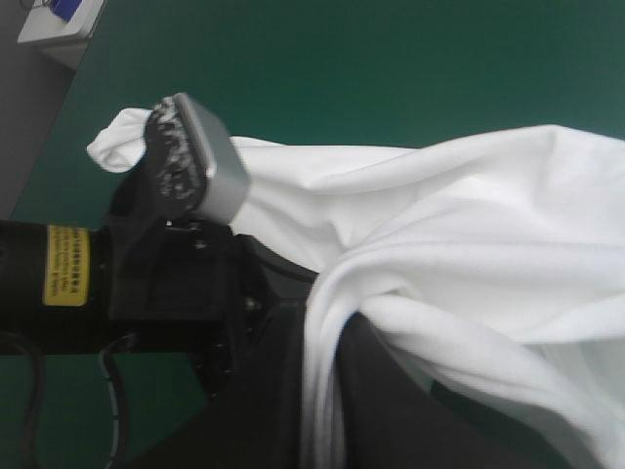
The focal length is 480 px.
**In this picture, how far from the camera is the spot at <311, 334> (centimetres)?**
It's roughly 9.9 centimetres from the lens.

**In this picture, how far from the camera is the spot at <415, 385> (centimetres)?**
It's roughly 8.2 centimetres from the lens.

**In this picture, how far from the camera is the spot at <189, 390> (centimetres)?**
It's roughly 36.9 centimetres from the lens.

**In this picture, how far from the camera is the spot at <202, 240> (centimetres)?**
It's roughly 20.8 centimetres from the lens.

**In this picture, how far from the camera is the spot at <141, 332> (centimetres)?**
It's roughly 21.2 centimetres from the lens.

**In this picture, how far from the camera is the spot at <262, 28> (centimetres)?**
It's roughly 47.7 centimetres from the lens.

